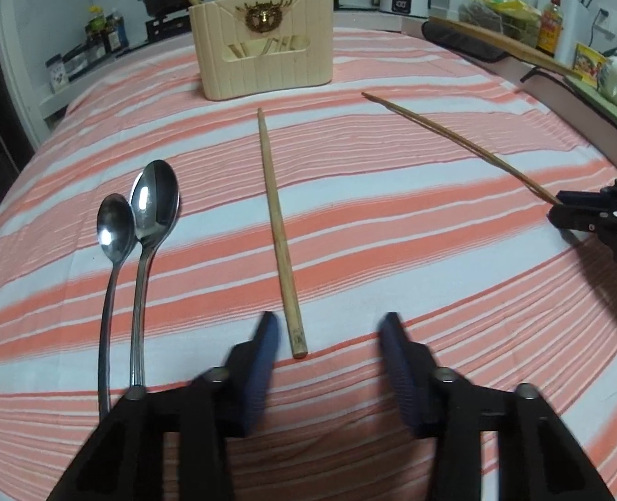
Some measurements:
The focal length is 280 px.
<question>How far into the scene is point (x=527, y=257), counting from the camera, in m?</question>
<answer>0.14 metres</answer>
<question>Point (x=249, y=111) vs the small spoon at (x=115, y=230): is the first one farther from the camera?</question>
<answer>yes</answer>
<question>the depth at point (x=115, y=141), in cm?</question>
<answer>26 centimetres</answer>
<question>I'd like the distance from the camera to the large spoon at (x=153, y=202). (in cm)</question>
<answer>16 centimetres</answer>
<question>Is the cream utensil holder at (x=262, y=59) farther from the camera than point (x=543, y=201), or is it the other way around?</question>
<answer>the cream utensil holder at (x=262, y=59)</answer>
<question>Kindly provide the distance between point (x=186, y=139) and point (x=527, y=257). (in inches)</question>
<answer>11 inches</answer>
